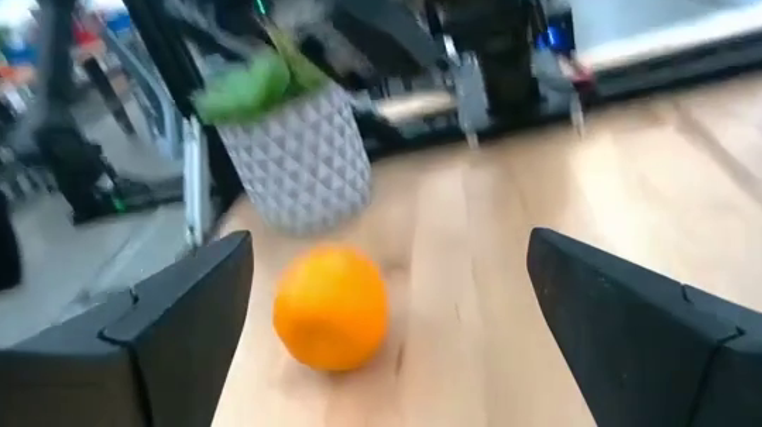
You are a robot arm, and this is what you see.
How far left/right must the TCP travel to sit in line with the plant pot at [297, 151]?
A) left by 0.06 meters
B) right by 0.06 meters

A)

Starting from the current fingertip position, how should the arm move in the gripper frame to reach the orange fruit at [332, 307]?
A) left by 0.02 meters, down by 0.11 meters, forward by 0.13 meters
B) right by 0.02 meters, down by 0.11 meters, forward by 0.13 meters
C) left by 0.02 meters, up by 0.11 meters, forward by 0.13 meters
D) right by 0.02 meters, up by 0.11 meters, forward by 0.13 meters

A)

The plant pot at [297, 151] — how far ahead of the fingertips along the approach axis?
A) 0.61 meters
B) 0.29 meters

B)

